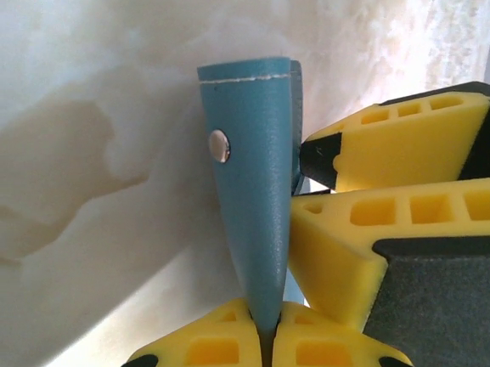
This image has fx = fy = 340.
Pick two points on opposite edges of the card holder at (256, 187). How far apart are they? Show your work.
Real span ~ 5.1 cm
Opposite edges: (247, 60), (283, 292)
Span in the image = sqrt((283 - 247)**2 + (292 - 60)**2) = 235 px
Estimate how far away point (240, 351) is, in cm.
6.5
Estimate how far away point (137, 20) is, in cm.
7.9
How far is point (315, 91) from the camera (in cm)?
14.7
